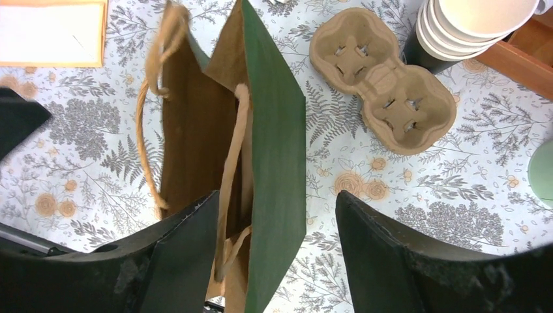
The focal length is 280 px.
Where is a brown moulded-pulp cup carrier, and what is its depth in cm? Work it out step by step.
Position in the image: (409, 110)
Endpoints: (328, 20), (436, 140)
Span in pixels = sqrt((436 - 328)**2 + (140 - 20)**2) = 161 px
Physical span ~ 21.4 cm
Distance = focal length * physical span / span in pixels = 280 * 21.4 / 161 = 37.2 cm
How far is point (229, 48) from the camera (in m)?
0.183
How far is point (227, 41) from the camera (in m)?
0.180
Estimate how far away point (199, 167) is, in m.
0.191
